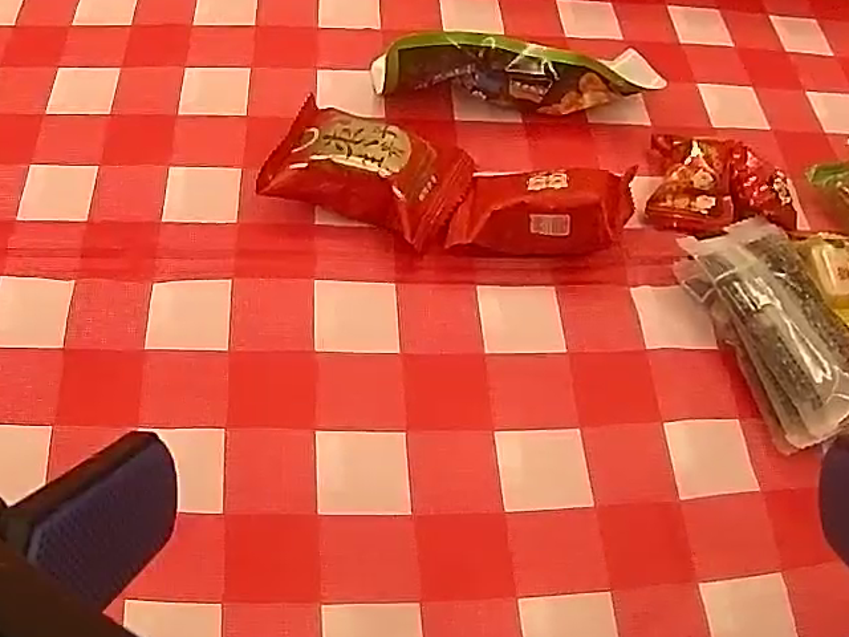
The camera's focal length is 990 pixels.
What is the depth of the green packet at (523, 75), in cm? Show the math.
Real size ≈ 10.9 cm
Edge pixels: (376, 57), (642, 90)
Size in pixels = √((642 - 376)² + (90 - 57)²) = 268 px
Distance from the camera = focal length · real size / size in pixels = 990 · 10.9 / 268 = 40.3 cm
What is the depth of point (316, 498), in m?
0.281
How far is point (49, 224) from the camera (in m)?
0.332
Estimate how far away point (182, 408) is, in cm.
29.4
